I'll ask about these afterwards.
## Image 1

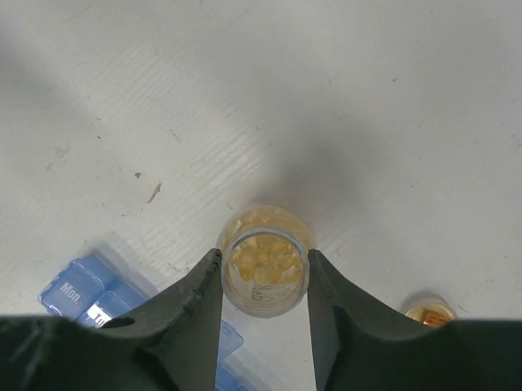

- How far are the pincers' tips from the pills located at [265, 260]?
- About 0.3 inches
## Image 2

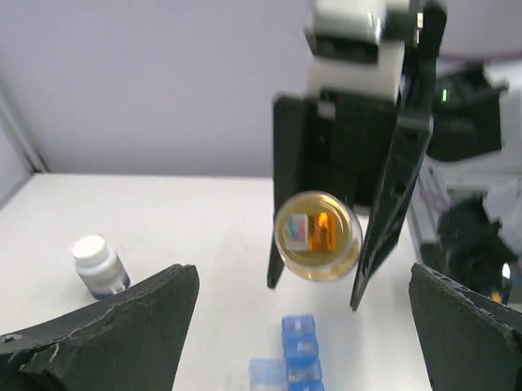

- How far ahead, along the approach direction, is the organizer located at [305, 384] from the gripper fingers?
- About 1.6 inches
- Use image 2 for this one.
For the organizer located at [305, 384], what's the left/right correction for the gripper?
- Right: 0.2 inches
